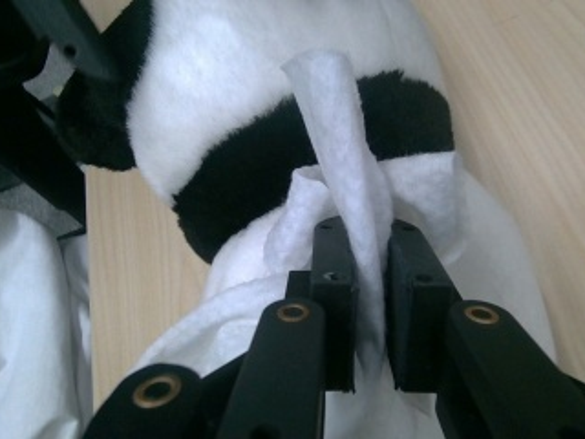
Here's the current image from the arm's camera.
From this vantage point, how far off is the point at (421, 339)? 7.2 cm
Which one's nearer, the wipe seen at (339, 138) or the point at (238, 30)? The wipe seen at (339, 138)
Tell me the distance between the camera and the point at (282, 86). 13.0 cm
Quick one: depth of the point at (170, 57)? 13.1 cm
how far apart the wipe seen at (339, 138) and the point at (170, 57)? 7.5 cm
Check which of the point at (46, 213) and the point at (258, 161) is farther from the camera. The point at (46, 213)
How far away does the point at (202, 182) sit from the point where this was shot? 14.6 cm
